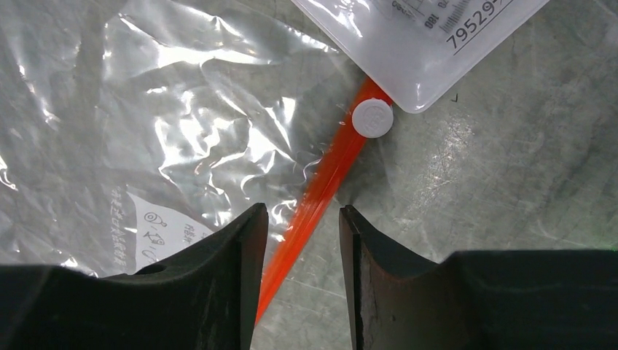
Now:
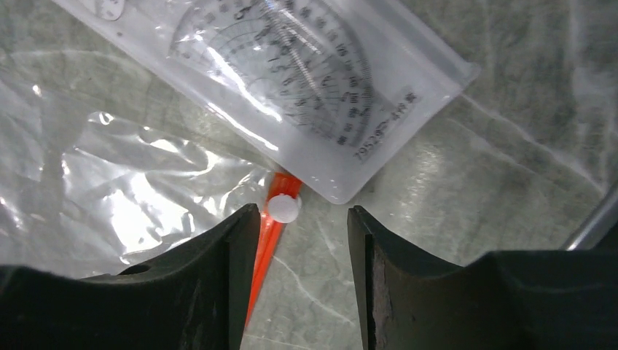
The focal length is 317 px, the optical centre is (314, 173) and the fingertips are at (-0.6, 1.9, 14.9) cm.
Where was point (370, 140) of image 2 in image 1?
[474, 17]
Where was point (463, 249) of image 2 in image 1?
[557, 187]
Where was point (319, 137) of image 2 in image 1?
[402, 16]
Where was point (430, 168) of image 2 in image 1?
[539, 69]
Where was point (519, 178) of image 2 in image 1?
out of view
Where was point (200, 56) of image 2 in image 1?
out of view
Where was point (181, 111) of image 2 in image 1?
out of view
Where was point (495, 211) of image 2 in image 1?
[612, 138]
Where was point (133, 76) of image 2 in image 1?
out of view
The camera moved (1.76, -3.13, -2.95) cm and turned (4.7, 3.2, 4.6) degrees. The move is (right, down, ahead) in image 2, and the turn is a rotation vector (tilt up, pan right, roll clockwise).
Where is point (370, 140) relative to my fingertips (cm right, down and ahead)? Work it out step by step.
Same point in image 1: (474, 17)
Lens distortion: small
Corrected for the turn = (474, 17) rotated by (-4.7, -3.2, -4.6) degrees = (436, 41)
Shift in y = 41 - 140 = -99 px
Pixels from centre = 41 - 173 = -132 px
Depth = (focal length * move down - pixels from centre * move ahead) / shift = (317 * (-3.13) - (-132) * (-2.95)) / (-99) = (-992.21 - 389.4) / (-99) = -1381.61 / (-99) = 14.0 cm
Right of the camera = (x - centre x) * depth / focal length = (370 - 314) * 14.0 / 317 = 2.5 cm
Down from the camera = (y - centre y) * depth / focal length = (140 - 173) * 14.0 / 317 = -1.5 cm
From the fingertips = (right, down, depth) - fingertips = (2.5, -1.5, 14.0) - (-0.6, 1.9, 14.9) = (3.1, -3.4, -0.9) cm
Would closing now pinch that exact spot? no
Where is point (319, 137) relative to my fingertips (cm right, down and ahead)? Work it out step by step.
Same point in image 1: (402, 16)
Lens distortion: small
Corrected for the turn = (402, 16) rotated by (-4.7, -3.2, -4.6) degrees = (369, 43)
Shift in y = 43 - 137 = -94 px
Pixels from centre = 43 - 173 = -130 px
Depth = (focal length * move down - pixels from centre * move ahead) / shift = (317 * (-3.13) - (-130) * (-2.95)) / (-94) = (-992.21 - 383.5) / (-94) = -1375.71 / (-94) = 14.6 cm
Right of the camera = (x - centre x) * depth / focal length = (319 - 314) * 14.6 / 317 = 0.2 cm
Down from the camera = (y - centre y) * depth / focal length = (137 - 173) * 14.6 / 317 = -1.7 cm
From the fingertips = (right, down, depth) - fingertips = (0.2, -1.7, 14.6) - (-0.6, 1.9, 14.9) = (0.8, -3.6, -0.3) cm
Would closing now pinch that exact spot? no
